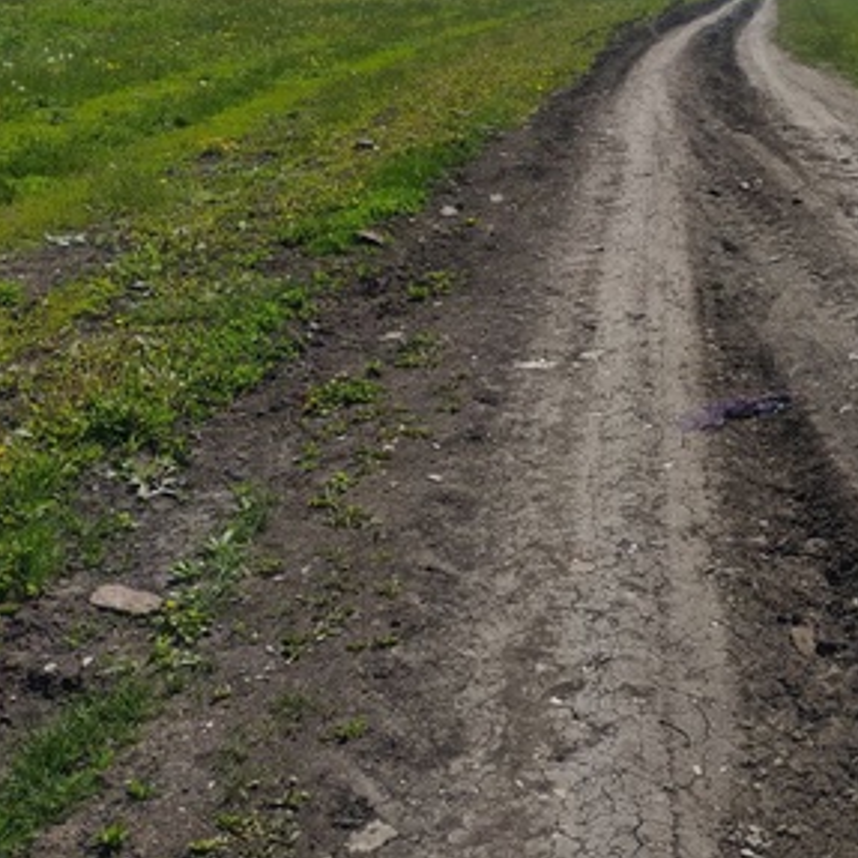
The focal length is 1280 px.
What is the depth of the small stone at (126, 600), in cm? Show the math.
Opposite edges: (92, 592), (161, 610)
Actual span ~ 26.6 cm
Span in pixels = sqrt((161 - 92)**2 + (610 - 592)**2) = 71 px
Distance = focal length * actual span / span in pixels = 1280 * 26.6 / 71 = 479.5 cm
